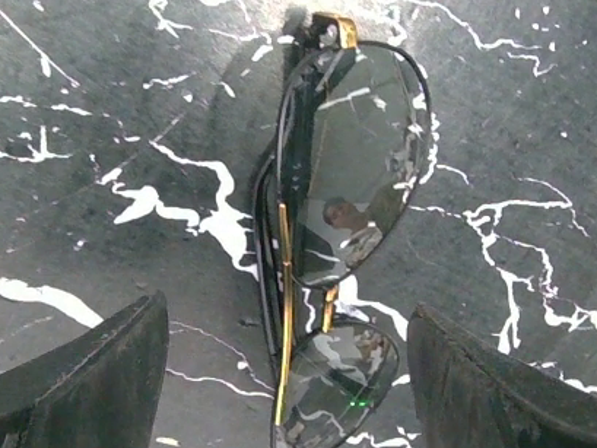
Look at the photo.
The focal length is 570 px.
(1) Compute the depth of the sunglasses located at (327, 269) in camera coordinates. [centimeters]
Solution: Roughly 14.8 cm from the viewpoint.
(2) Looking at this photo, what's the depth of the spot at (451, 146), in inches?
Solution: About 7.0 in.
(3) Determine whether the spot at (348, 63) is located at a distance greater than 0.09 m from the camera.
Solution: yes
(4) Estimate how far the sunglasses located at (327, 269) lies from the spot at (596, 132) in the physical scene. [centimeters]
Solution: About 10.9 cm, straight-line.
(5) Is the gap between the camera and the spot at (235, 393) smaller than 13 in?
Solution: yes
